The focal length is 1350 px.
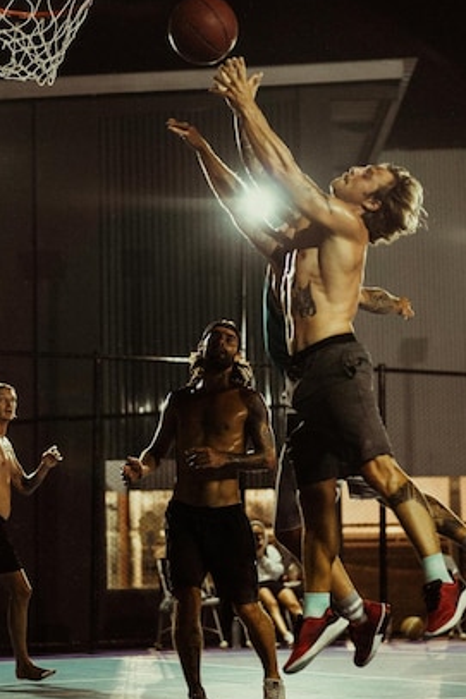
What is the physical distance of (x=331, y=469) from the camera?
6.30m

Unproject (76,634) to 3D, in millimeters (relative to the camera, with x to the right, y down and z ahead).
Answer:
(-2002, 3652, 17188)

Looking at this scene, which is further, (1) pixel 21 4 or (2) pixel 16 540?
(2) pixel 16 540

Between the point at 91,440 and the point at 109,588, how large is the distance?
2016 mm

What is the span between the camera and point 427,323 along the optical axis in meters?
23.8

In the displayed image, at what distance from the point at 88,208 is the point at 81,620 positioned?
5522mm

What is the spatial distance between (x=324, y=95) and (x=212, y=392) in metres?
11.7

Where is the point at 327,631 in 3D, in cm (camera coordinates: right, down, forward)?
(45, 133, 635)

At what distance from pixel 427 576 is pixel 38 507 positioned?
11708 millimetres

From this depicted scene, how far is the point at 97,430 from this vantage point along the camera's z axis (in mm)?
16655

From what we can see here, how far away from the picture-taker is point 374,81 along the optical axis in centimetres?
1912

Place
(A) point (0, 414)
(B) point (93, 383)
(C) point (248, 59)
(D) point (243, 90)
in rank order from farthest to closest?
(C) point (248, 59), (B) point (93, 383), (A) point (0, 414), (D) point (243, 90)

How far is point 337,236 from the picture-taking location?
6321 millimetres

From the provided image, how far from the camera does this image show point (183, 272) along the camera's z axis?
1846 cm

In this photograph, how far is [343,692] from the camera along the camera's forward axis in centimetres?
995

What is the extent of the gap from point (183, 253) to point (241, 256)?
0.81 metres

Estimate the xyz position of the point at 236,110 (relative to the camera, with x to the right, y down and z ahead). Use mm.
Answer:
(16, -1099, 6196)

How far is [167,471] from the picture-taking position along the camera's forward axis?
59.9 ft

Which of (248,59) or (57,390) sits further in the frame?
(248,59)

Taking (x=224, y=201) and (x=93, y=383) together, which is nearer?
(x=224, y=201)

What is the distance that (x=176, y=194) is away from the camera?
18683 millimetres

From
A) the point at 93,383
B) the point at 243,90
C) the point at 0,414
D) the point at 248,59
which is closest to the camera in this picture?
the point at 243,90

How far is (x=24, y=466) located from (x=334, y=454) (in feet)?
37.5
